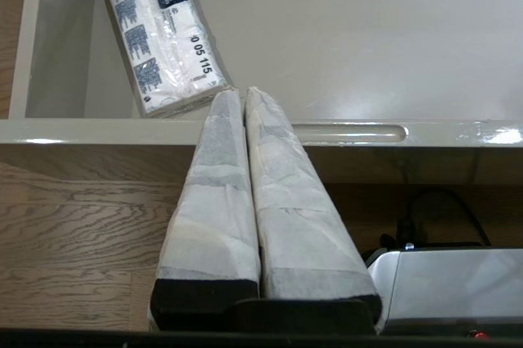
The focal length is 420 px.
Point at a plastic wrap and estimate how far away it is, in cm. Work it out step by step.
Position in the image: (176, 76)
Endpoints: (124, 50), (202, 24)
Span in pixels = √((202 - 124)² + (50 - 24)²) = 82 px
True span ≈ 9.9 cm
Distance from the camera = focal length × true span / span in pixels = 420 × 9.9 / 82 = 50.7 cm
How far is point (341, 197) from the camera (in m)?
0.865
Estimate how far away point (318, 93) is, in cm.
51.8
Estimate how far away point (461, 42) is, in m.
0.529
